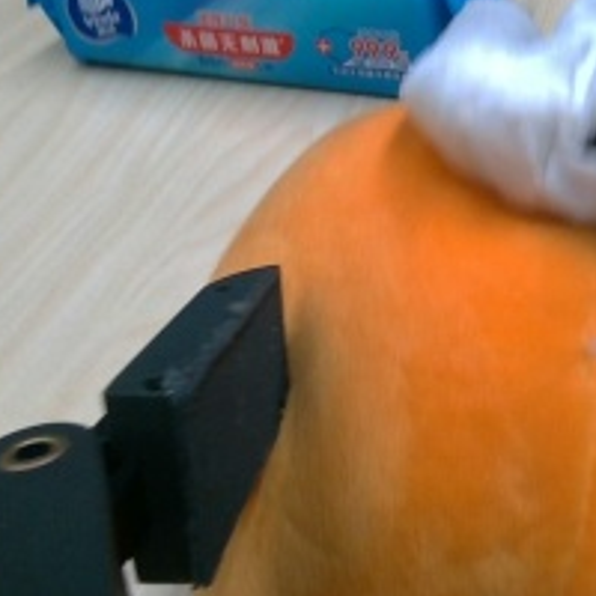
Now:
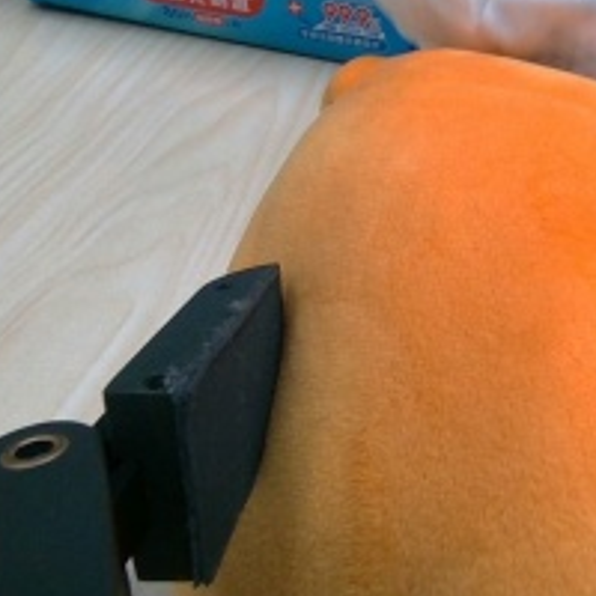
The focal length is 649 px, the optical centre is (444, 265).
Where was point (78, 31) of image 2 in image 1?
[122, 85]
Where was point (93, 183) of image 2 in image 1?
[140, 240]
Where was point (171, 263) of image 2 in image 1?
hidden
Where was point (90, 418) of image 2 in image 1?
hidden
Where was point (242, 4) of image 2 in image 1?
[273, 48]
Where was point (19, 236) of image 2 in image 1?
[74, 299]
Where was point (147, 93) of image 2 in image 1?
[188, 144]
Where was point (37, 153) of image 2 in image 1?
[88, 213]
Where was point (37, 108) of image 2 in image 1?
[86, 168]
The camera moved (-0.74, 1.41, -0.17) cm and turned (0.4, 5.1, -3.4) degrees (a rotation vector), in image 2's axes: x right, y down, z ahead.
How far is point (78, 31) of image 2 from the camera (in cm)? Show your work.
In image 1: (122, 85)
Lens distortion: small
Without the rotation = (122, 85) rotated by (-0.4, -5.1, 3.4) degrees = (59, 60)
Parallax in y = 60 − 31 = 29 px
Pixels from centre = 60 − 265 = -205 px
Depth = (focal length × move down − pixels from centre × move ahead) ÷ parallax = (649 × 1.41 − (-205) × (-0.17)) ÷ 29 = (915.09 − 34.85) ÷ 29 = 880.24 ÷ 29 = 30.4 cm
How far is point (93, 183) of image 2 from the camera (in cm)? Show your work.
In image 1: (140, 240)
Lens distortion: small
Without the rotation = (140, 240) rotated by (-0.4, -5.1, 3.4) degrees = (68, 223)
Parallax in y = 223 − 183 = 40 px
Pixels from centre = 223 − 265 = -42 px
Depth = (focal length × move down − pixels from centre × move ahead) ÷ parallax = (649 × 1.41 − (-42) × (-0.17)) ÷ 40 = (915.09 − 7.14) ÷ 40 = 907.95 ÷ 40 = 22.7 cm
